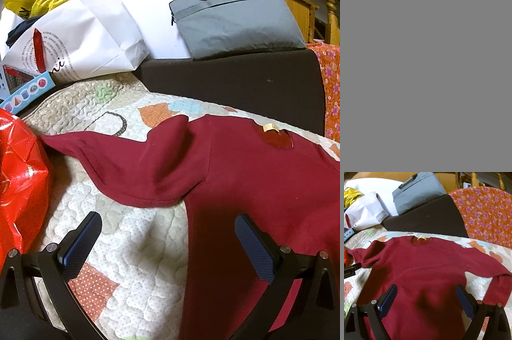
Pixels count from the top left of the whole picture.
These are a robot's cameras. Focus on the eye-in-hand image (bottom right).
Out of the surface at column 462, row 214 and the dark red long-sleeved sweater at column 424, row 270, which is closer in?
dark red long-sleeved sweater at column 424, row 270
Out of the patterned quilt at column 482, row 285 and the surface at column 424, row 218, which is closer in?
patterned quilt at column 482, row 285
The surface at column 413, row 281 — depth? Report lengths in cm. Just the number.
21.6
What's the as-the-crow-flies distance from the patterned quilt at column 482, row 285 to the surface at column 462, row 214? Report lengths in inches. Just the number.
13.7
